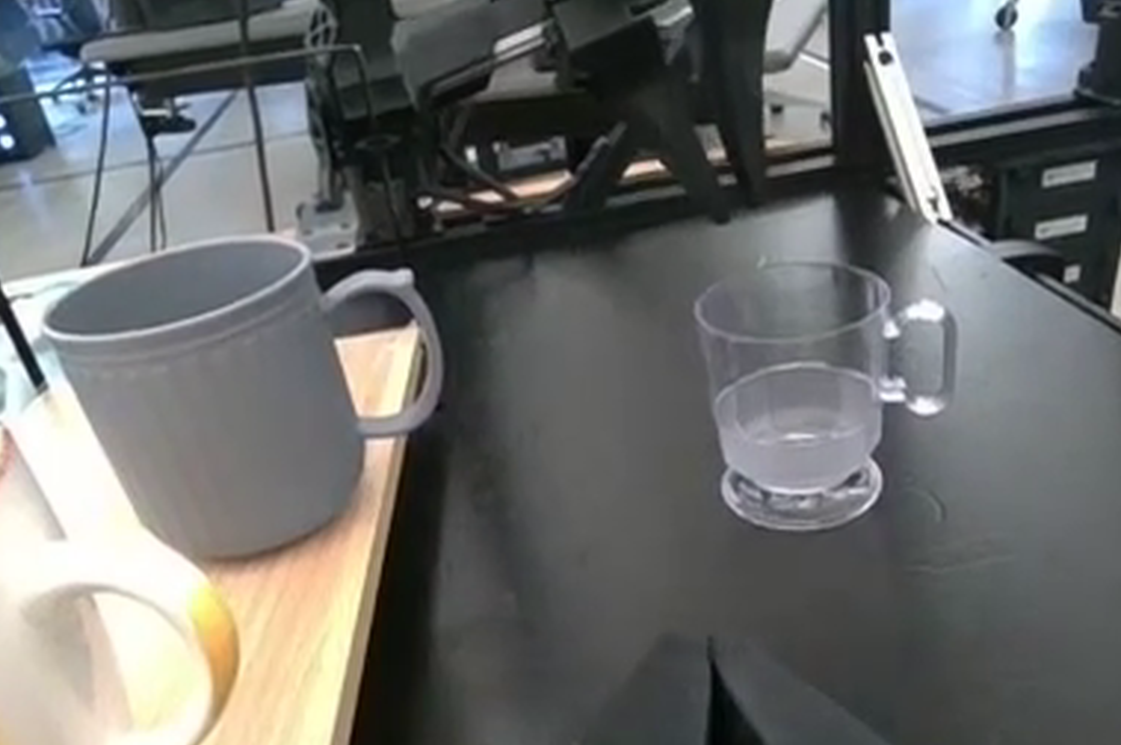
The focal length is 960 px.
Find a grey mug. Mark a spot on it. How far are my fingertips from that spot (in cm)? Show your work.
Where the fingertips would meet: pixel (708, 682), depth ≈ 11.0 cm
Grey mug: pixel (193, 341), depth ≈ 28.9 cm
Ahead = object depth - fingertip depth = 28.9 - 11.0 = 17.9 cm
Right of the fingertips ≈ -13.9 cm
Down from the fingertips ≈ -7.2 cm
Distance = sqrt(ahead^2 + right^2 + down^2) = sqrt(17.9^2 + (-13.9)^2 + (-7.2)^2) = 23.8 cm
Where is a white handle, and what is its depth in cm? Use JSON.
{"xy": [69, 569], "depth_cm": 19.6}
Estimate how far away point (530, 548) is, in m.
0.39
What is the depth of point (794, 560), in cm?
36.3
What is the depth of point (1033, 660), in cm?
30.7
